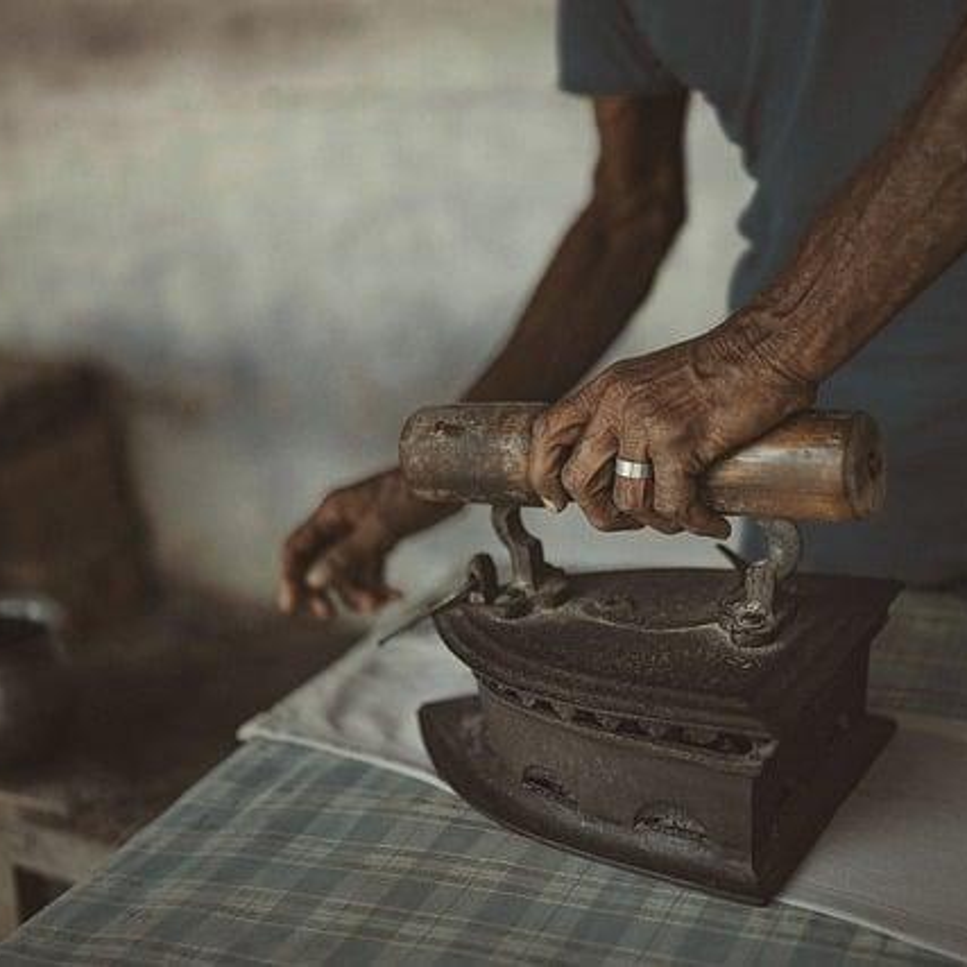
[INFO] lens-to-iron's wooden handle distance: 107.4 cm.
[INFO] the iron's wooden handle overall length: 21.7 cm.
